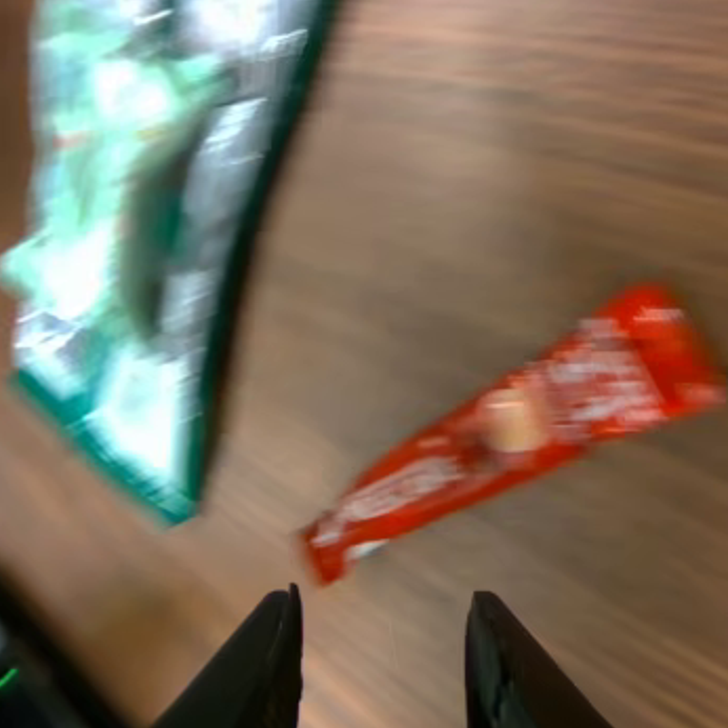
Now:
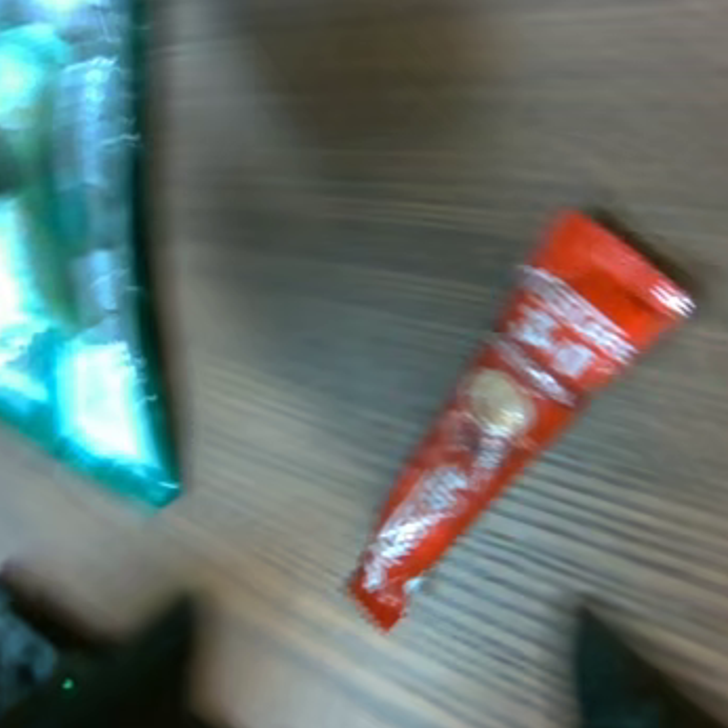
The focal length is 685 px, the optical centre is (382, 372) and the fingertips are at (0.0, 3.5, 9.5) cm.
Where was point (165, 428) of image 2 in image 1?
[200, 448]
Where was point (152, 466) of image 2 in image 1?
[175, 480]
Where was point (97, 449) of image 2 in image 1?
[122, 447]
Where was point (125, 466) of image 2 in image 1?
[146, 470]
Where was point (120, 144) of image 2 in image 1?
[242, 184]
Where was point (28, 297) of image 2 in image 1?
[107, 293]
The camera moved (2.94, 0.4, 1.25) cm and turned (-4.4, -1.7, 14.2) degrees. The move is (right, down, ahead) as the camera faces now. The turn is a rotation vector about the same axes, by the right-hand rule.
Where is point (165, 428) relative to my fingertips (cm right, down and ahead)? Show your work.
In image 1: (200, 448)
Lens distortion: small
Without the rotation = (200, 448) rotated by (4.4, 1.7, -14.2) degrees = (240, 434)
Parallax in x = 240 − 165 = 75 px
Pixels from centre = 240 − 382 = -142 px
Depth = (focal length × move right − pixels from centre × move ahead) / parallax = (685 × 2.94 − (-142) × 1.25) / 75 = (2013.9 − (-177.5)) / 75 = 2191.4 / 75 = 29.2 cm
Right of the camera = (x − centre x) × depth / focal length = (165 − 382) × 29.2 / 685 = -9.3 cm
Down from the camera = (y − centre y) × depth / focal length = (428 − 372) × 29.2 / 685 = 2.4 cm
From the fingertips = (right, down, depth) − fingertips = (-9.3, 2.4, 29.2) − (0.0, 3.5, 9.5) = (-9.3, -1.1, 19.7) cm
Would the fingertips close on that exact spot? no
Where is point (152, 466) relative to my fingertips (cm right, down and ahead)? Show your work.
In image 1: (175, 480)
Lens distortion: small
Without the rotation = (175, 480) rotated by (4.4, 1.7, -14.2) degrees = (225, 470)
Parallax in x = 225 − 152 = 73 px
Pixels from centre = 225 − 382 = -157 px
Depth = (focal length × move right − pixels from centre × move ahead) / parallax = (685 × 2.94 − (-157) × 1.25) / 73 = (2013.9 − (-196.25)) / 73 = 2210.15 / 73 = 30.3 cm
Right of the camera = (x − centre x) × depth / focal length = (152 − 382) × 30.3 / 685 = -10.2 cm
Down from the camera = (y − centre y) × depth / focal length = (466 − 372) × 30.3 / 685 = 4.2 cm
From the fingertips = (right, down, depth) − fingertips = (-10.2, 4.2, 30.3) − (0.0, 3.5, 9.5) = (-10.2, 0.7, 20.8) cm
Would the fingertips close on that exact spot? no
